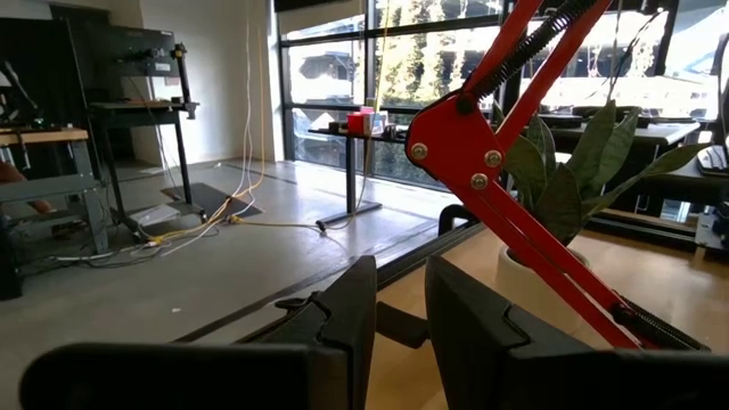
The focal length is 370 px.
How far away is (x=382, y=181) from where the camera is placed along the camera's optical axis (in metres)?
4.08

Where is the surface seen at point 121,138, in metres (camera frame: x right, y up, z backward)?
(-2.944, 0.843, -4.360)

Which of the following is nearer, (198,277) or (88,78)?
(198,277)

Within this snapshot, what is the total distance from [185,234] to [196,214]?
31.8 centimetres

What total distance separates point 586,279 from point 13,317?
8.057 ft

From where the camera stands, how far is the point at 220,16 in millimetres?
4281

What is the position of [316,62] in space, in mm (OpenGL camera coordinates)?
(-614, 1735, -4343)

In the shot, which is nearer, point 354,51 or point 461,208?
point 461,208

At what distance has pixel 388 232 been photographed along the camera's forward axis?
2.79m

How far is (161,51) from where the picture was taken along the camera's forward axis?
2805 millimetres

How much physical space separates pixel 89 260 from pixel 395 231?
204.9 cm

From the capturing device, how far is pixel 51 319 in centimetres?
174.8

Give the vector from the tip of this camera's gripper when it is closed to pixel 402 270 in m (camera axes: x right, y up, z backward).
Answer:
(0.039, -0.068, -0.414)

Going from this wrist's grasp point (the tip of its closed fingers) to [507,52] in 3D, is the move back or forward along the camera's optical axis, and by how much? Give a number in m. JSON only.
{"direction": "forward", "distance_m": 0.075}

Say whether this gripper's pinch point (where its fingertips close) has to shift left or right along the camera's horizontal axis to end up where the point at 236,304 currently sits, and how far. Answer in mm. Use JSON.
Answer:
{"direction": "left", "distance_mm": 684}

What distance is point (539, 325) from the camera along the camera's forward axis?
65mm

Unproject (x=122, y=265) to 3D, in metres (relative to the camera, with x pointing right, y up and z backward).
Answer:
(-1.518, -0.352, -2.259)

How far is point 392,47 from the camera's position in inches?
141.85

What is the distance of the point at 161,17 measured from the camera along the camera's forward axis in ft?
12.80

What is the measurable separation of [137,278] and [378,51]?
2.92 m

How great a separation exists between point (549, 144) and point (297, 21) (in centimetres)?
464.0

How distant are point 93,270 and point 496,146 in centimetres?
267.8

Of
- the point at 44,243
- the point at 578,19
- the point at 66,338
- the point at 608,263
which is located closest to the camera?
the point at 578,19

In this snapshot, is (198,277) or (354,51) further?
(354,51)

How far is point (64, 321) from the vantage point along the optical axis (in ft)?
5.67

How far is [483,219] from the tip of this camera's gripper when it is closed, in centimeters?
13.5

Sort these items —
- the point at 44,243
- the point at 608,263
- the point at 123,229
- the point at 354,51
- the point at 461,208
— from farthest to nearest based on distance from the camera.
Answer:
the point at 354,51 → the point at 123,229 → the point at 44,243 → the point at 461,208 → the point at 608,263
